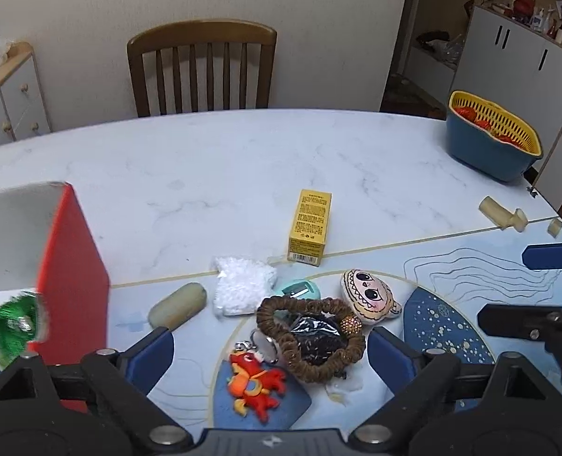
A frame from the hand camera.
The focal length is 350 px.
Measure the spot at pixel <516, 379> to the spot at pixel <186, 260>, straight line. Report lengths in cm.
28.0 cm
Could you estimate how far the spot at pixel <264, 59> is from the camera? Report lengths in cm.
100.6 cm
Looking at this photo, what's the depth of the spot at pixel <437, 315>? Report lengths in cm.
29.1 cm
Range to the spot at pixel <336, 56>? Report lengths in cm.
117.2 cm
